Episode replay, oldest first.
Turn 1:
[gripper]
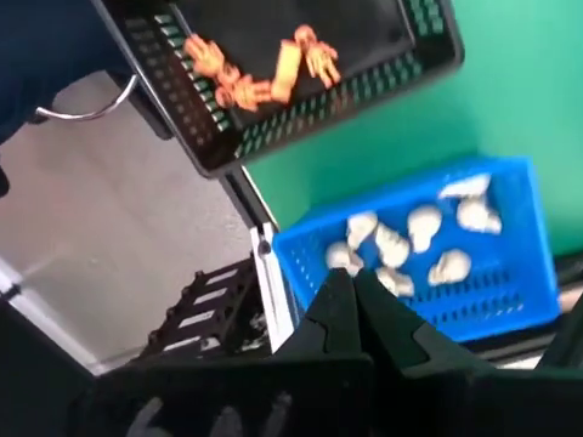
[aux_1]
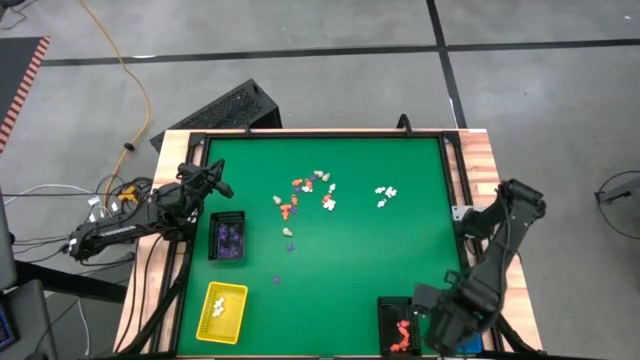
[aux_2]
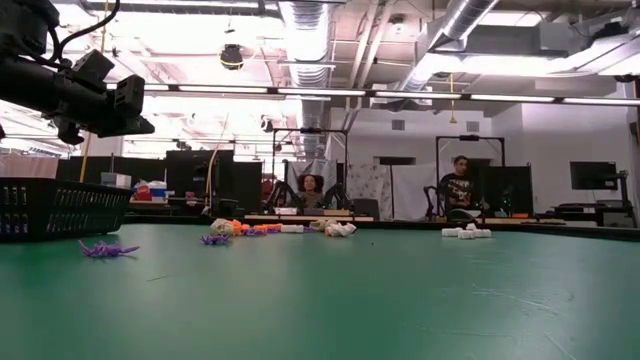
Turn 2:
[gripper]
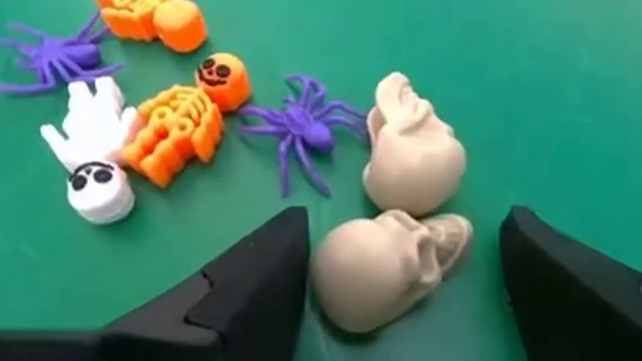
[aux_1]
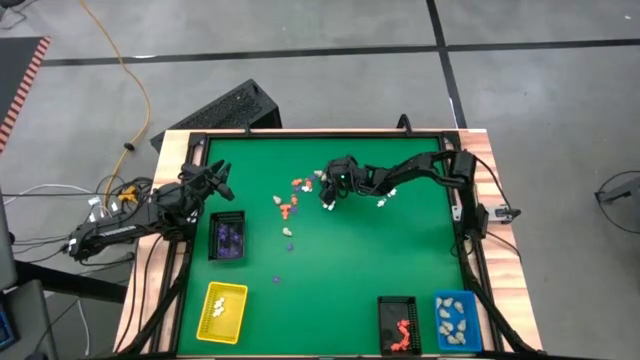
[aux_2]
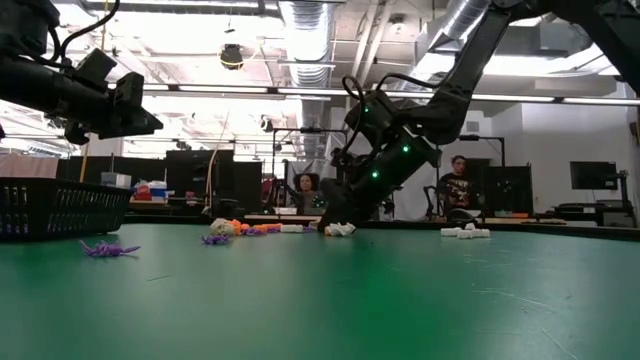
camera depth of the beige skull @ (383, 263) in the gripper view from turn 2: 9.1 centimeters
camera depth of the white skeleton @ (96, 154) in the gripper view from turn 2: 11.3 centimeters
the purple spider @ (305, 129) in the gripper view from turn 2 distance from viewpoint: 11.7 centimeters
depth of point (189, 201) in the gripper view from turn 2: 11.6 centimeters
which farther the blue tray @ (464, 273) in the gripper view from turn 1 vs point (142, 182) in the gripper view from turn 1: point (142, 182) in the gripper view from turn 1
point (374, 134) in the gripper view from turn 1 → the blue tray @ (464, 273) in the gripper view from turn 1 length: 11.9 centimeters
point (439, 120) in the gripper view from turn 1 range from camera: 24.3 centimeters
